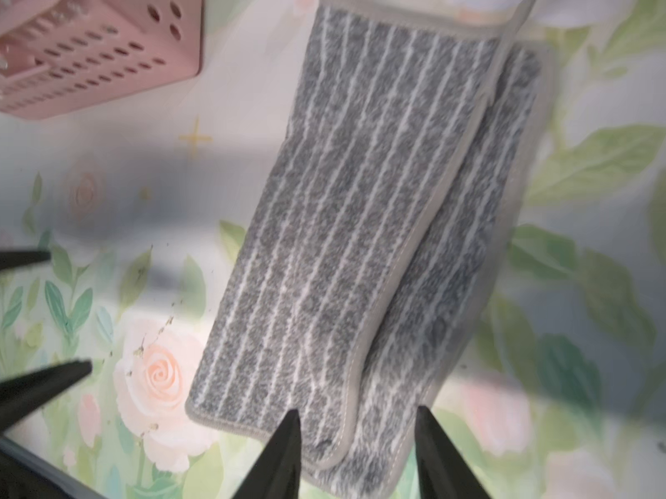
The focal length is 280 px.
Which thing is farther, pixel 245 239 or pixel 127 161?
pixel 127 161

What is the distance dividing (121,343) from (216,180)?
0.521 ft

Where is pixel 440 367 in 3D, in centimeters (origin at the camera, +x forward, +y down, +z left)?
(14.8, 6.0, -5.9)

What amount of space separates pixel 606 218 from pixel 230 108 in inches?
9.31

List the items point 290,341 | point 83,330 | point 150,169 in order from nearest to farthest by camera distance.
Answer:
point 290,341, point 150,169, point 83,330

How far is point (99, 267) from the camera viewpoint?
264 millimetres

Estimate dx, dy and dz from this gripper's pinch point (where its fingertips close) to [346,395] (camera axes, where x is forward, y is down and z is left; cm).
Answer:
(7.3, 2.9, -0.3)

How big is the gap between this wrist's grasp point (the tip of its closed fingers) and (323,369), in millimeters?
81

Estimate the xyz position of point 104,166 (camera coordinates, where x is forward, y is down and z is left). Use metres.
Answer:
(0.268, -0.070, 0.206)

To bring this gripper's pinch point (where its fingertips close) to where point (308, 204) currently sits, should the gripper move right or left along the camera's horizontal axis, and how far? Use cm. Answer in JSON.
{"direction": "left", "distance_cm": 2.1}

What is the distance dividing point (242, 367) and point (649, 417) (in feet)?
0.719

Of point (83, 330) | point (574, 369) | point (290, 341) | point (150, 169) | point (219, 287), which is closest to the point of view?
point (574, 369)

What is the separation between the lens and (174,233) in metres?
0.230

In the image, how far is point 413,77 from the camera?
0.160 metres

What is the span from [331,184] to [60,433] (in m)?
0.341

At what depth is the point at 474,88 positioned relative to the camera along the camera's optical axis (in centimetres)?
14.8

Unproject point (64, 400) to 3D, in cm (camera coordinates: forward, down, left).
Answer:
(27.6, 13.4, 25.3)

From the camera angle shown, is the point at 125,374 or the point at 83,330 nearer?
the point at 125,374

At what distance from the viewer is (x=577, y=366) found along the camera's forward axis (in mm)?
126

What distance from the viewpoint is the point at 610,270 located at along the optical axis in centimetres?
12.3

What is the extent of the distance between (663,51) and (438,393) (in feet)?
0.602

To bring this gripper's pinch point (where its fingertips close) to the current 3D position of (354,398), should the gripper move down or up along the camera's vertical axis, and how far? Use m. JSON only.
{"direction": "down", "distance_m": 0.030}

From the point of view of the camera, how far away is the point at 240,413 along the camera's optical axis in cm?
19.6

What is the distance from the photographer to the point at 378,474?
0.519ft

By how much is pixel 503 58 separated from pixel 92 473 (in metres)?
0.427

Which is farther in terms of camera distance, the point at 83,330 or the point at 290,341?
the point at 83,330

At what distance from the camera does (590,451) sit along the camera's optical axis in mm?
122
